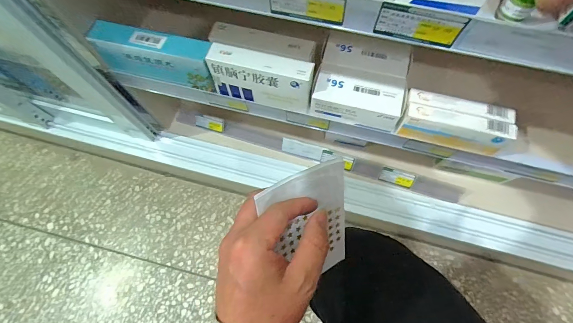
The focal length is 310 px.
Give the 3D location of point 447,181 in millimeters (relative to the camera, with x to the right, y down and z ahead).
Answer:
(341, 42, 651)

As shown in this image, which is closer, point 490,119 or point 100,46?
point 490,119

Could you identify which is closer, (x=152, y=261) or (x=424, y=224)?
(x=424, y=224)

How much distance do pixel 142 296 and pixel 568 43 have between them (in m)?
0.816

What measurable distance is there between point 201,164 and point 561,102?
0.663 m

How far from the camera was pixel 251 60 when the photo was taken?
414mm

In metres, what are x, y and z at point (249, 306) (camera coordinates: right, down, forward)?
(-0.026, 0.104, 0.220)

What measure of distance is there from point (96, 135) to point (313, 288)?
733 mm

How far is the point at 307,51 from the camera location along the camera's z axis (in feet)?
1.355

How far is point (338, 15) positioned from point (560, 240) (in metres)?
0.658

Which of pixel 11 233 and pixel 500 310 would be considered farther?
pixel 11 233

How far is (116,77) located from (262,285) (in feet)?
1.587

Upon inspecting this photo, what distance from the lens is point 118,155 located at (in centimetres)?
80.9

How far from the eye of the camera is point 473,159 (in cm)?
46.6

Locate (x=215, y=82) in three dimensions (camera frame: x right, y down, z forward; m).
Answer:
(-0.107, -0.119, 0.462)

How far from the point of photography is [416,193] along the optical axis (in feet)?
2.102

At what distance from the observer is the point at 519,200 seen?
630mm

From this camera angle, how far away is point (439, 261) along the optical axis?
27.81 inches

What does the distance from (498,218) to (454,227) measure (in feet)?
0.327

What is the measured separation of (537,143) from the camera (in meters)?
0.454

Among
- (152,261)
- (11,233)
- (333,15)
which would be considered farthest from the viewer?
(11,233)

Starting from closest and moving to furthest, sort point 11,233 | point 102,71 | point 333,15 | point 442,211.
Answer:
point 333,15 < point 102,71 < point 442,211 < point 11,233

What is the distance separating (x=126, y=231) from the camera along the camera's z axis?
2.505 ft
